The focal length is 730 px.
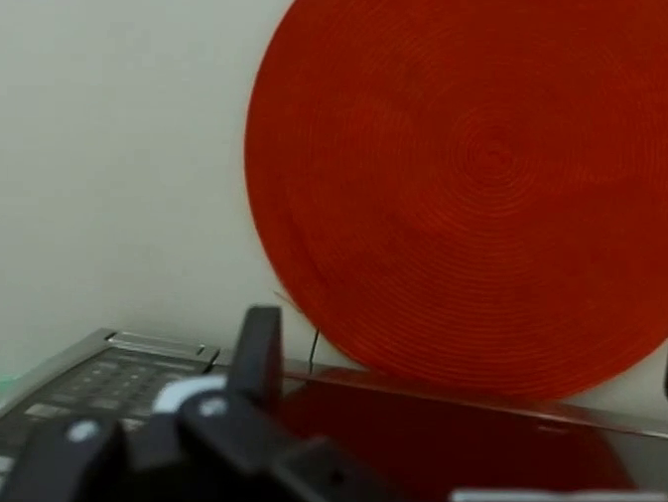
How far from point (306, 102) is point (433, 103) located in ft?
0.30

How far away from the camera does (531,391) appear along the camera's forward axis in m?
0.55

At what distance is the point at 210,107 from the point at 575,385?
342 mm

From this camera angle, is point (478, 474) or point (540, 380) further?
point (540, 380)

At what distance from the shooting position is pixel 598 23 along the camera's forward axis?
0.53m

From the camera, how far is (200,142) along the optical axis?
1.754ft

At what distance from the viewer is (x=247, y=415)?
0.11 m

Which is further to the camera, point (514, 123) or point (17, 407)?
point (514, 123)

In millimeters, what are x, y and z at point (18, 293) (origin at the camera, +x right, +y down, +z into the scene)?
(-233, 32, 542)

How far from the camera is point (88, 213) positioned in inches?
21.16

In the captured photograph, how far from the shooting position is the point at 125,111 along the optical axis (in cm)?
53.2

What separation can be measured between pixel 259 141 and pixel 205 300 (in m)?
0.12

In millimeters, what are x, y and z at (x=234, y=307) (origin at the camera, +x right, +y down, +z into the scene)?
(-74, 42, 544)

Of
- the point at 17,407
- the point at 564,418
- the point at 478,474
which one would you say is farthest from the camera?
the point at 564,418

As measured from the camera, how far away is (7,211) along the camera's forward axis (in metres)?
0.54

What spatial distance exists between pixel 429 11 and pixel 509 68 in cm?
7.2

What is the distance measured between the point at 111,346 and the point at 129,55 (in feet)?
0.69

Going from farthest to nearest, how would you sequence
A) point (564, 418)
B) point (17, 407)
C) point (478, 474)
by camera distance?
point (564, 418) > point (478, 474) > point (17, 407)

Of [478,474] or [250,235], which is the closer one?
[478,474]

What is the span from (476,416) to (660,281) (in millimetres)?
187

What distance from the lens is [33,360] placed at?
21.50 inches

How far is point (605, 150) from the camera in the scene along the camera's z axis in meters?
0.54

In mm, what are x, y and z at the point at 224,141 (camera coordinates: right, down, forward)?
(-80, -80, 535)
